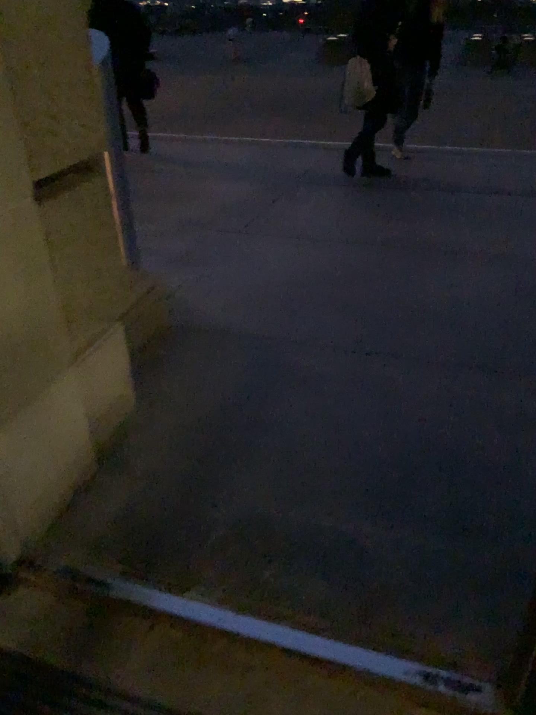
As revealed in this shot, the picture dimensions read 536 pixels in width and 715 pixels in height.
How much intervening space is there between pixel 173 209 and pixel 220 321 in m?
2.00

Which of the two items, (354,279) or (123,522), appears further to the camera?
(354,279)

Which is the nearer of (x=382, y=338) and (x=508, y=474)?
(x=508, y=474)

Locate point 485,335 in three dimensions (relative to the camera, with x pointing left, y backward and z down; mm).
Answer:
(-1048, -2844, -70)

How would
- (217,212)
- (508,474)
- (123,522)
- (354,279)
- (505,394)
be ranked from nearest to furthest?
(123,522) < (508,474) < (505,394) < (354,279) < (217,212)

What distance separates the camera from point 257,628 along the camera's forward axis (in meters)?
1.53

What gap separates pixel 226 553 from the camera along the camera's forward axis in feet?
5.71

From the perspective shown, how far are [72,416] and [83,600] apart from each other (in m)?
0.53

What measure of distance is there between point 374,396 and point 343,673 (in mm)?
1174

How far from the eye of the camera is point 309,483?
199cm

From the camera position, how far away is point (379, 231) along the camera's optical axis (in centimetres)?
415

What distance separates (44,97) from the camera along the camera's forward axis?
1529 mm

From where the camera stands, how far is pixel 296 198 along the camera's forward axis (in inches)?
193

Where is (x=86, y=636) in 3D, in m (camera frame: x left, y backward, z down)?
(0.48, -1.57, 0.76)

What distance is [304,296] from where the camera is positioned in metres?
3.29

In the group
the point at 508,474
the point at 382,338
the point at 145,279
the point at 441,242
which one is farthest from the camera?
the point at 441,242

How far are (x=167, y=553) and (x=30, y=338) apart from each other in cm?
73

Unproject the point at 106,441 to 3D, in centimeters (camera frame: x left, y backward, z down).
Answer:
(56, -207, 32)

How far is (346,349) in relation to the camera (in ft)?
9.10

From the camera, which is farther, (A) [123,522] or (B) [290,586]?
(A) [123,522]

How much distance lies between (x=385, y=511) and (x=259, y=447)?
0.52 m

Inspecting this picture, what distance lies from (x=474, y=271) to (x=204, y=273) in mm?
1612

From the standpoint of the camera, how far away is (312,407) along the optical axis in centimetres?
237
